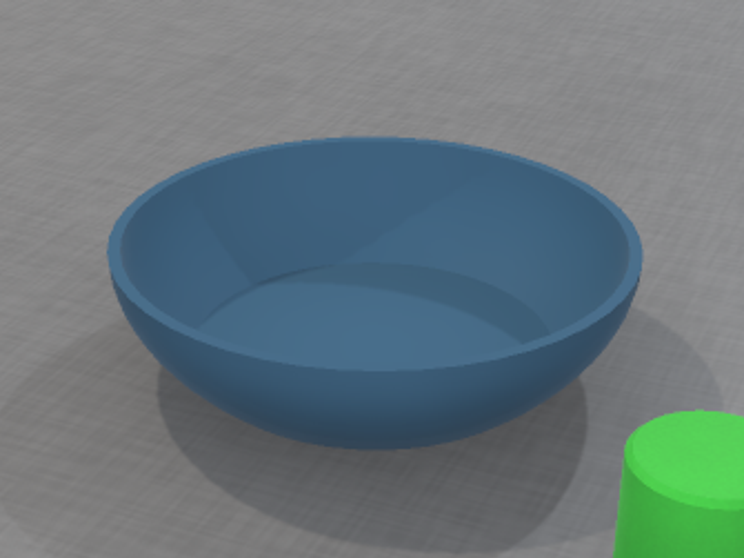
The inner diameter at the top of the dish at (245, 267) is 0.105 m.
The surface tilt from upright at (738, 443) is 90 deg.
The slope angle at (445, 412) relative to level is 63 deg.
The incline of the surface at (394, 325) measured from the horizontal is 0 deg.
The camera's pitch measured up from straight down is 63 deg.
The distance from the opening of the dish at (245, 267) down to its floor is 0.025 m.
